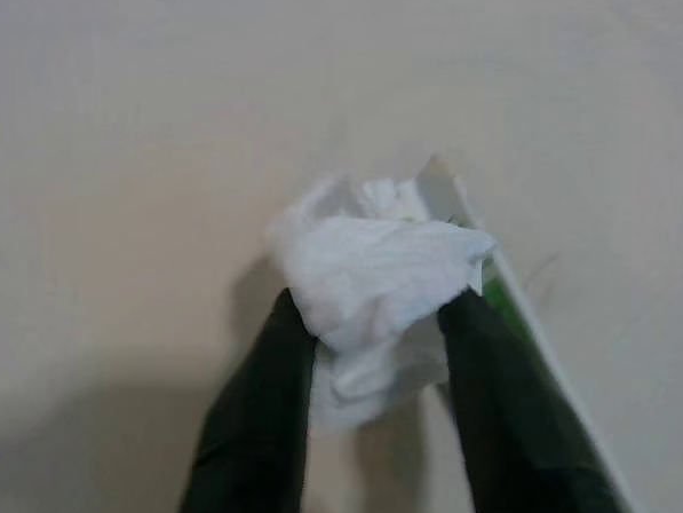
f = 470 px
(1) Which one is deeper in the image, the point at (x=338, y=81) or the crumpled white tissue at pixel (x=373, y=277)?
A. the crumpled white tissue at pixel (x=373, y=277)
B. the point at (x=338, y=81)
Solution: B. the point at (x=338, y=81)
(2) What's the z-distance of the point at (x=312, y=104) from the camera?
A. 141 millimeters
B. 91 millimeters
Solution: A. 141 millimeters
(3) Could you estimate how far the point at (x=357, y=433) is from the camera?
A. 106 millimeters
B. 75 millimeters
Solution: A. 106 millimeters
